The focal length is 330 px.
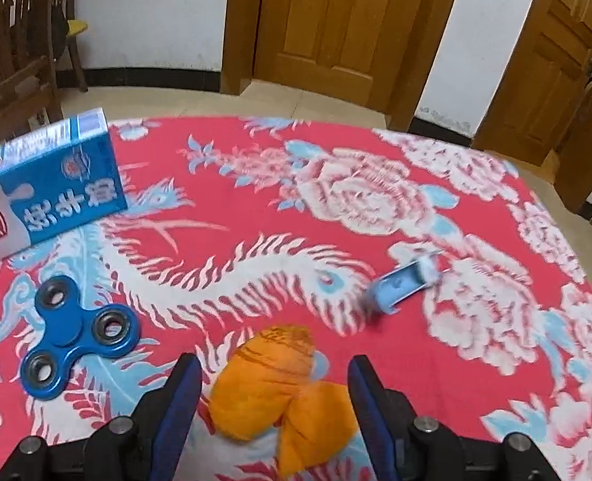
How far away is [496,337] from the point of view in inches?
7.23

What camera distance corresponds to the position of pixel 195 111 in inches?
56.59

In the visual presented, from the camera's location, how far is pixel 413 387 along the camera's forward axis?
15.4 cm

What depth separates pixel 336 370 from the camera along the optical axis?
15.5 centimetres

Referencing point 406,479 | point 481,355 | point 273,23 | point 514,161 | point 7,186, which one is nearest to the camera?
point 406,479

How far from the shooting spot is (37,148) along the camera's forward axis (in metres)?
0.145

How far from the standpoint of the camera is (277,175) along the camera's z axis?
25.3 cm

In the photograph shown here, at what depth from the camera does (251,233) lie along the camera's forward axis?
0.207m

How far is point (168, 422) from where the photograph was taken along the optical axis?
0.075 meters

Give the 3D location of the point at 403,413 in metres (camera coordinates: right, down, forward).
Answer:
(0.031, 0.048, 0.080)

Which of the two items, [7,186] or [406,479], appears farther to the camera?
[7,186]

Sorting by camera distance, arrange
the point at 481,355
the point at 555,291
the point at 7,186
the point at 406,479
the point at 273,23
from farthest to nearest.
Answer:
the point at 273,23, the point at 555,291, the point at 481,355, the point at 7,186, the point at 406,479

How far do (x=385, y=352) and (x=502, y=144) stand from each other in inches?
84.97

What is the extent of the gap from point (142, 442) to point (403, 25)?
1.825 metres

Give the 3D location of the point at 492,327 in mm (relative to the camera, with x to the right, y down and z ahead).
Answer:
(134, 55, 188)

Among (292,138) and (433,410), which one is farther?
(292,138)

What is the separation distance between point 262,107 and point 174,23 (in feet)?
2.168

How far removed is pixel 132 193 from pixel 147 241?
0.051m

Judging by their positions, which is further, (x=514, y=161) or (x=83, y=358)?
(x=514, y=161)

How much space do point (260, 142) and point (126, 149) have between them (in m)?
0.118

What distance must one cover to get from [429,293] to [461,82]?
156.4cm

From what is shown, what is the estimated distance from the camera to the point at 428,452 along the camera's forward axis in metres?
0.063

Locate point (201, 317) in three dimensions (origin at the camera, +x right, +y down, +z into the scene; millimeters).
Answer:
(-49, 39, 162)
